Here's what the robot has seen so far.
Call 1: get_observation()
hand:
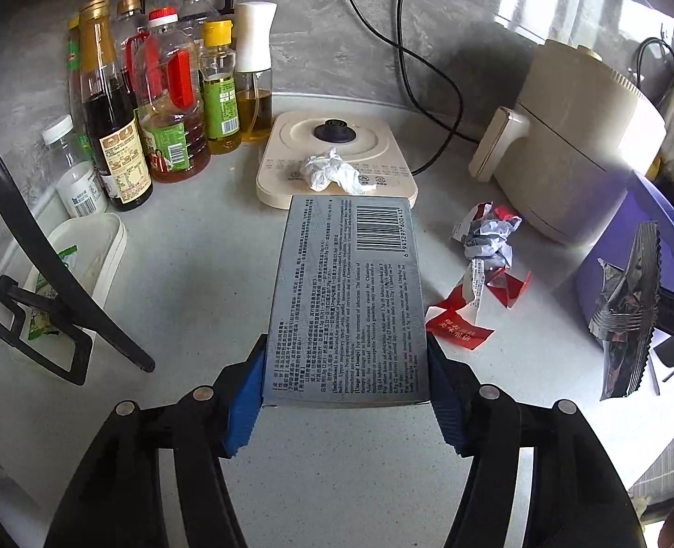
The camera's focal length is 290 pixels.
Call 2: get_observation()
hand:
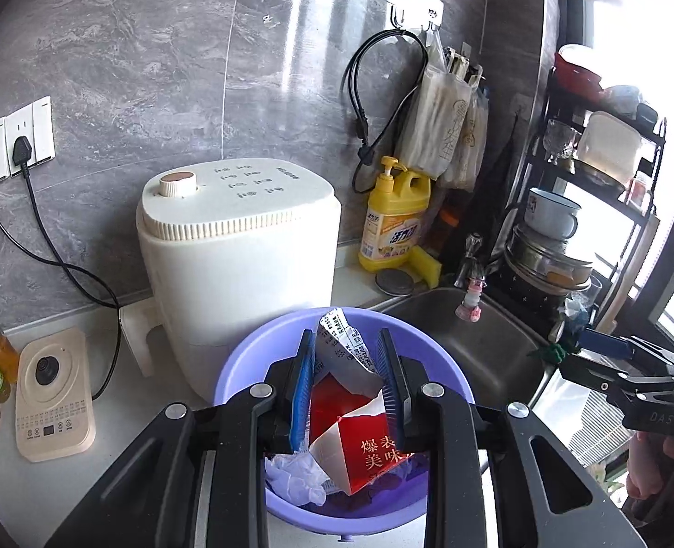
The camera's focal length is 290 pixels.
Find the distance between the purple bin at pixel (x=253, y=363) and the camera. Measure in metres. 0.215
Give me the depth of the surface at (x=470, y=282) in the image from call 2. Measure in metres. 0.473
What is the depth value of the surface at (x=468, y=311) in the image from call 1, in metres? 0.216
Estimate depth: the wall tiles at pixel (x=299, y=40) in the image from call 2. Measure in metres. 0.315
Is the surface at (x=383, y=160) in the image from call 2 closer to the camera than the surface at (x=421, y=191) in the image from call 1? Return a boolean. false
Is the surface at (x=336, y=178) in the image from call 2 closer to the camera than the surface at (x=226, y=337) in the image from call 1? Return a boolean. false
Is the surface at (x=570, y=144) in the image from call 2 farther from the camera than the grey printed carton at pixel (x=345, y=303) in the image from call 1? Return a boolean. true
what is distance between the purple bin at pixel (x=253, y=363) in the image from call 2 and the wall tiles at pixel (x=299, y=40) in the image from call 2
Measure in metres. 0.432
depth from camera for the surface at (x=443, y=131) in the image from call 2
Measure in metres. 0.465
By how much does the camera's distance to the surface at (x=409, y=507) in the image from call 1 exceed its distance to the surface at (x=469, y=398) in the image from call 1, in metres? 0.068
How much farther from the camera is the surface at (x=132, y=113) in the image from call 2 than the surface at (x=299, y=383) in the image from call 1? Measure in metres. 0.166
